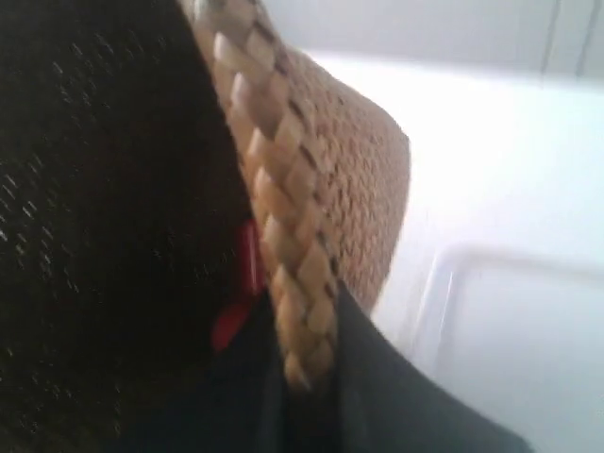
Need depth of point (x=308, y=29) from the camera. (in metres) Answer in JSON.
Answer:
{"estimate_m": 0.867}
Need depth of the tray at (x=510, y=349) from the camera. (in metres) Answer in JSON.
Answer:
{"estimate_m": 0.368}
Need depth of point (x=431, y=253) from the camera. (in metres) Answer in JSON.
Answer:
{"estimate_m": 0.452}
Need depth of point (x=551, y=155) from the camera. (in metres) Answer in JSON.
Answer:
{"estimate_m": 0.526}
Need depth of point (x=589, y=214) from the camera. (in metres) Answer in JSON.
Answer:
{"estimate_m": 0.455}
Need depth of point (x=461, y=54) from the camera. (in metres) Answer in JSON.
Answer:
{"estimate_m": 0.752}
